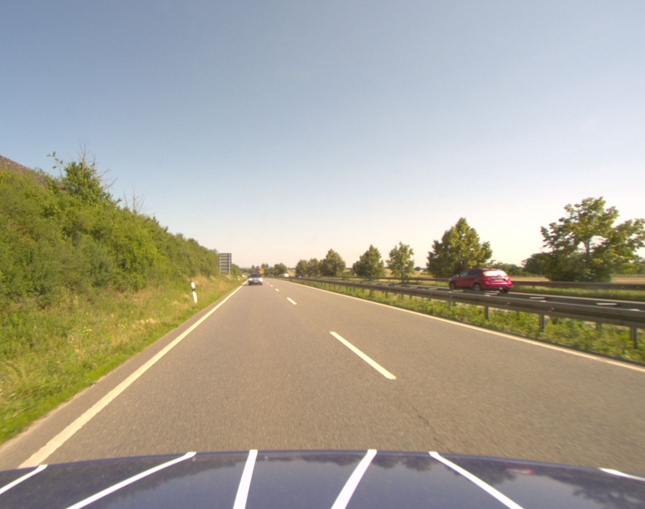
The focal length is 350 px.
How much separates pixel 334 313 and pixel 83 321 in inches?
338

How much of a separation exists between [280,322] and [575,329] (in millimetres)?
7537

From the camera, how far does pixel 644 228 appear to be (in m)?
25.6

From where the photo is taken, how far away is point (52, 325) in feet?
26.7

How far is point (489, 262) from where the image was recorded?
132 feet

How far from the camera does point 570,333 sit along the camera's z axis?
9.52 meters

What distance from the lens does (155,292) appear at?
61.1ft

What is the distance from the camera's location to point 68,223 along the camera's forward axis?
41.0 feet

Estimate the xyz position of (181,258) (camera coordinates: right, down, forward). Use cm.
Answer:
(-1333, 39, 3069)

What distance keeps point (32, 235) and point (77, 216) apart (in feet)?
8.36

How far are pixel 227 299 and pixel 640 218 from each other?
84.2ft

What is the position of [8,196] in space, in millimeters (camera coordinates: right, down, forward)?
(-10128, -1923, 9665)

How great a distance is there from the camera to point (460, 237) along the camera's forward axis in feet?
137

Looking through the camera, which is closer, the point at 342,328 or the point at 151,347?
the point at 151,347

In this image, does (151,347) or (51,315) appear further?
(51,315)

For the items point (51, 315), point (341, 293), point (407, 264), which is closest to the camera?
point (51, 315)

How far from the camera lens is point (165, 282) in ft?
66.2

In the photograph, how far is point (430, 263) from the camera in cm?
4353

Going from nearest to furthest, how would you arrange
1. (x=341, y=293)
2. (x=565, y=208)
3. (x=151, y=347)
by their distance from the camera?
(x=151, y=347)
(x=341, y=293)
(x=565, y=208)

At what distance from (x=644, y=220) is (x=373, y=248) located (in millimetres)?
46079

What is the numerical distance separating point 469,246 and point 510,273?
2140cm

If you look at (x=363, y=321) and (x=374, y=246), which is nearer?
(x=363, y=321)

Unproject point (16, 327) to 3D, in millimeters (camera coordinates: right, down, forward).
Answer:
(-7471, 1777, 7182)
